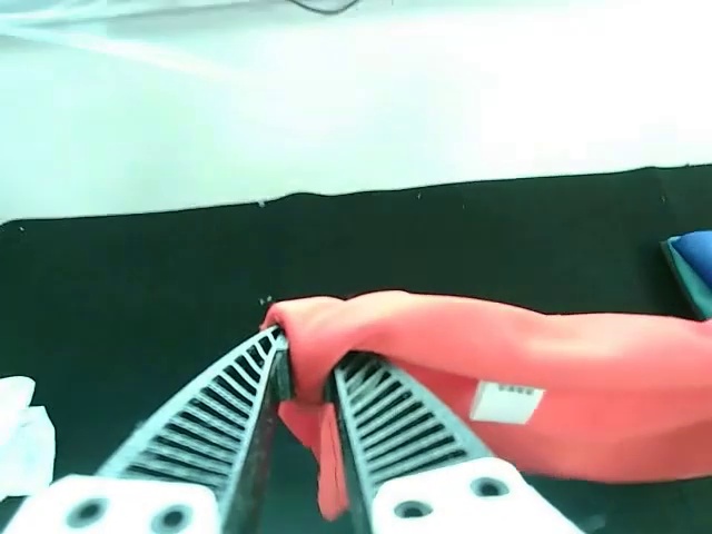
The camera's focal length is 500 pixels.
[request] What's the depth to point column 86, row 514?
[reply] 0.071 m
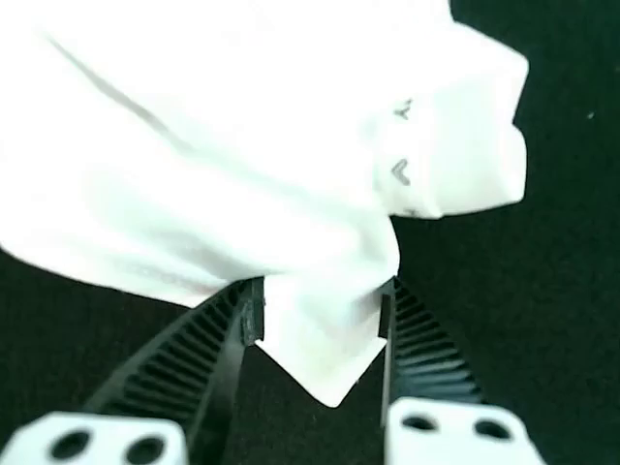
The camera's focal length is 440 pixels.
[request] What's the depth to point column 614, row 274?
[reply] 0.133 m
